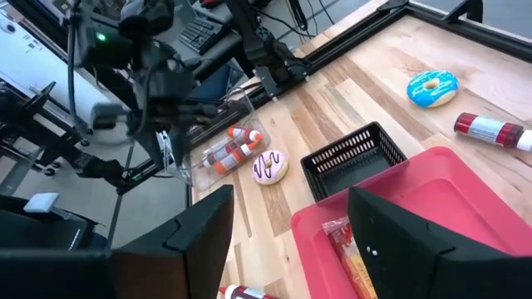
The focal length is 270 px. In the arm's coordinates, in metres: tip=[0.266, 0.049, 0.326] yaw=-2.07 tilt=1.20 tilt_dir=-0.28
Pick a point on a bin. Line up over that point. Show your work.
Bin: pixel (432, 191)
Going straight down, the gripper lands: below the image
Gap right in the image ≈ 0.094 m
Gap up in the image ≈ 0.183 m
Image right, in the arm's axes = (cos(yaw), sin(yaw)) = (cos(-2.07), sin(-2.07)) = (-0.479, -0.878)
Image up, in the arm's axes = (-sin(yaw), cos(yaw)) = (0.878, -0.479)
Move = gap right * image right + gap up * image up = 0.094 * (-0.479, -0.878) + 0.183 * (0.878, -0.479) = (0.116, -0.170) m
New position = tip + move = (0.266, 0.049) + (0.116, -0.170) = (0.382, -0.121) m
Distance to move = sqrt(0.116^2 + (-0.170)^2) = 0.206 m
Lined up already (within 0.02 m)? 0.206 >= 0.02, so no
